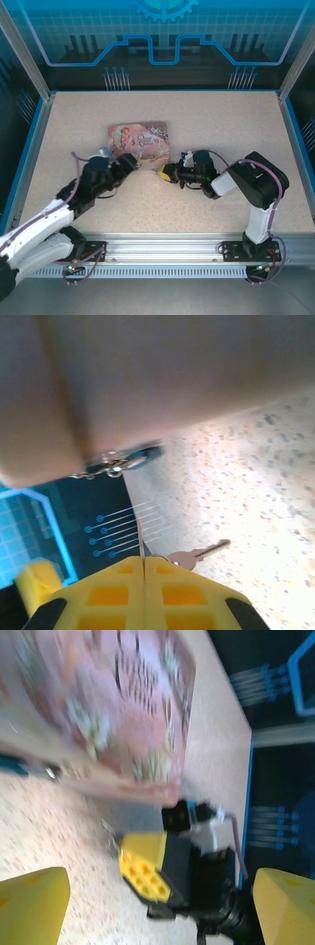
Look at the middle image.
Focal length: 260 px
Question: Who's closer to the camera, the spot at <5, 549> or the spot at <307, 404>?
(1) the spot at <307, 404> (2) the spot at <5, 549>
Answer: 1

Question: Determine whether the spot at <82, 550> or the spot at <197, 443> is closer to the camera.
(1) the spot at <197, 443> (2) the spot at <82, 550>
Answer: 1

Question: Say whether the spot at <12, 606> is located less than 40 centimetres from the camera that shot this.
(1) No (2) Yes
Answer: 2

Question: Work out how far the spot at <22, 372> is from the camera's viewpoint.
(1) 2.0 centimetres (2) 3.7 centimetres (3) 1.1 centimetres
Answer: 2

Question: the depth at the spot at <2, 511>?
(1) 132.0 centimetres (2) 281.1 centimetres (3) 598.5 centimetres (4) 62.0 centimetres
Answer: 4

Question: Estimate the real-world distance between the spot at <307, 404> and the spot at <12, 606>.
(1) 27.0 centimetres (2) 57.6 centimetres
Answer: 1

